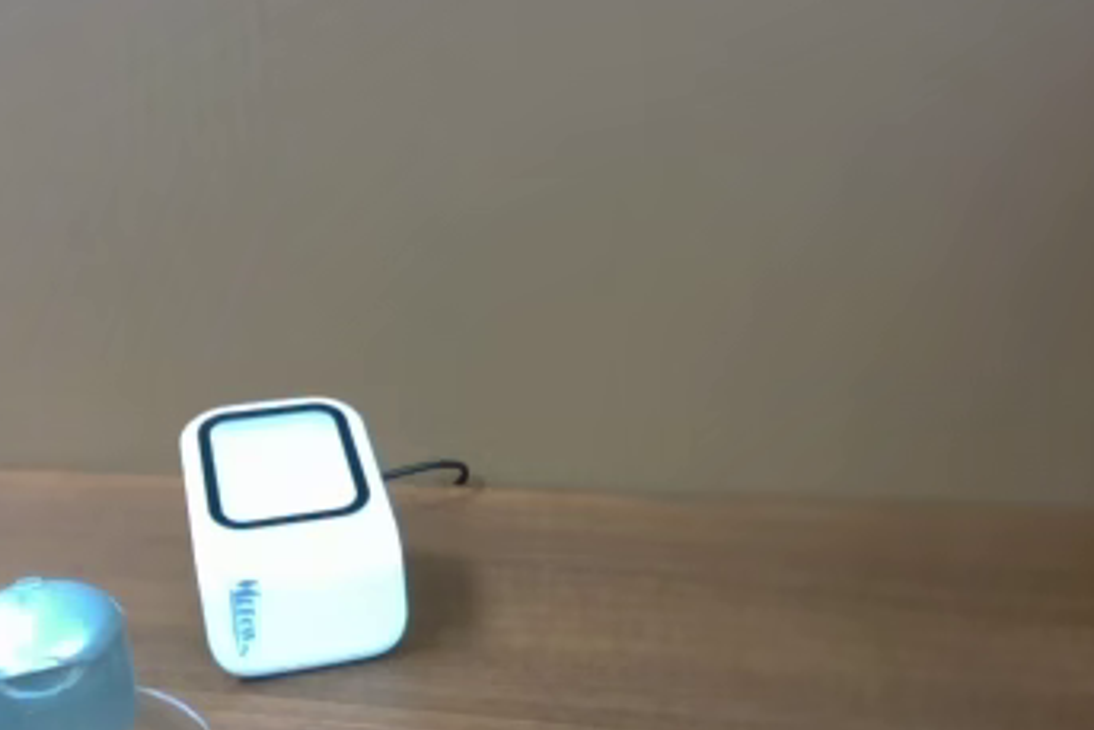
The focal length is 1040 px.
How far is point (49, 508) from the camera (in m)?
0.633
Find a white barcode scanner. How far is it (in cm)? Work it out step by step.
Position in the image: (288, 508)
Edges: (196, 548), (395, 520)
Apparent size = √((395 - 196)² + (548 - 520)²) = 201 px
True size ≈ 8.7 cm
Depth = focal length × true size / apparent size = 1040 × 8.7 / 201 = 45.0 cm
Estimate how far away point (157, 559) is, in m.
0.567
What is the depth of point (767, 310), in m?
0.574
